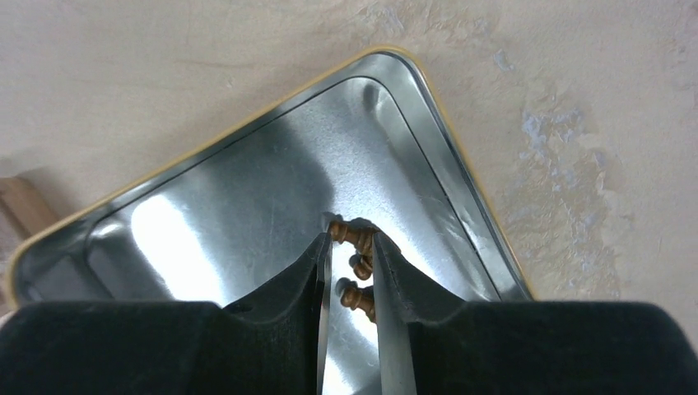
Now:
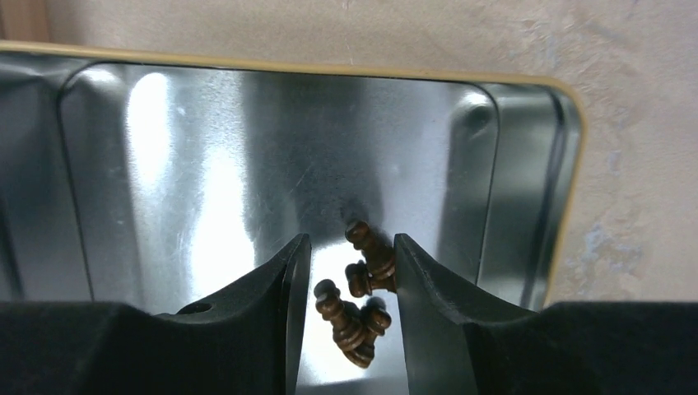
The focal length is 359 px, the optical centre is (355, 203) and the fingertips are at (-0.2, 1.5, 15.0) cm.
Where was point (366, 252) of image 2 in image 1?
[351, 242]
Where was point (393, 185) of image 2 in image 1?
[341, 181]
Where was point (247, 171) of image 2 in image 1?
[231, 235]
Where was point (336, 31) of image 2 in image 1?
[234, 105]
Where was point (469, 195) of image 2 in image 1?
[403, 152]
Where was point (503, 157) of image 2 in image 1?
[405, 110]
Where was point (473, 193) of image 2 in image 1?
[405, 149]
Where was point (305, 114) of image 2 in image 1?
[248, 172]
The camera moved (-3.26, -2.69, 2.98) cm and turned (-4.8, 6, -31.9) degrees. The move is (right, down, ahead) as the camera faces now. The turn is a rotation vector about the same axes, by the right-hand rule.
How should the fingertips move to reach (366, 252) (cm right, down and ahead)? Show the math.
In image 1: (351, 242)
Lens distortion: small
Corrected for the turn = (351, 242) rotated by (4.8, -6, 31.9) degrees = (303, 195)
Shift in x = 303 - 366 = -63 px
Pixels from centre = 303 - 355 = -52 px
Depth = (focal length × move right - pixels from centre × move ahead) / shift = (359 × (-3.26) - (-52) × 2.98) / (-63) = (-1170.34 - (-154.96)) / (-63) = -1015.38 / (-63) = 16.1 cm
Right of the camera = (x - centre x) × depth / focal length = (366 - 355) × 16.1 / 359 = 0.5 cm
Down from the camera = (y - centre y) × depth / focal length = (252 - 203) × 16.1 / 359 = 2.2 cm
Offset = (right, down, depth) - fingertips = (0.5, 2.2, 16.1) - (-0.2, 1.5, 15.0) = (0.7, 0.7, 1.1) cm
Between the fingers? maybe
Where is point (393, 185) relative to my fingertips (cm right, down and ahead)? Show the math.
In image 1: (341, 181)
Lens distortion: small
Corrected for the turn = (341, 181) rotated by (4.8, -6, 31.9) degrees = (327, 137)
Shift in x = 327 - 393 = -66 px
Pixels from centre = 327 - 355 = -28 px
Depth = (focal length × move right - pixels from centre × move ahead) / shift = (359 × (-3.26) - (-28) × 2.98) / (-66) = (-1170.34 - (-83.44)) / (-66) = -1086.9 / (-66) = 16.5 cm
Right of the camera = (x - centre x) × depth / focal length = (393 - 355) × 16.5 / 359 = 1.7 cm
Down from the camera = (y - centre y) × depth / focal length = (185 - 203) × 16.5 / 359 = -0.8 cm
Offset = (right, down, depth) - fingertips = (1.7, -0.8, 16.5) - (-0.2, 1.5, 15.0) = (1.9, -2.3, 1.5) cm
Between the fingers? no
